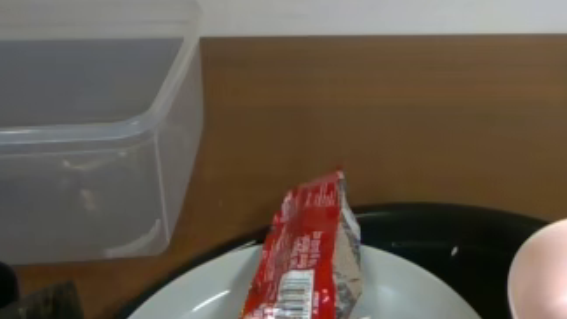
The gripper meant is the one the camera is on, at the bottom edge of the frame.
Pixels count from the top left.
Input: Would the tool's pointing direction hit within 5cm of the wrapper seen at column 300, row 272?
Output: No
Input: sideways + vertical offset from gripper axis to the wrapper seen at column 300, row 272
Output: Move the gripper 3.0cm left and 11.7cm down.
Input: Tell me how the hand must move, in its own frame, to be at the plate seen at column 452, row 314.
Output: Move the gripper 4.4cm right, 14.4cm down and 13.7cm forward.
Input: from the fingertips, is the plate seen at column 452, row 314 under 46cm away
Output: Yes
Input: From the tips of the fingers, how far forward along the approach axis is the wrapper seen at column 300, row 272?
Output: 13.7cm or so.
